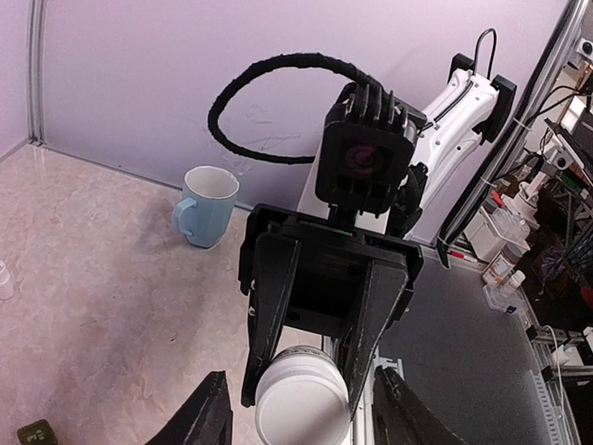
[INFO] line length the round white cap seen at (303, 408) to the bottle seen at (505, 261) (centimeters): 73.7
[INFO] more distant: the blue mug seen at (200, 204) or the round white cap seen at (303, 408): blue mug
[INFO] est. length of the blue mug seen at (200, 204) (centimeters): 12.7
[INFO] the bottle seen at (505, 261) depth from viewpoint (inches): 25.5
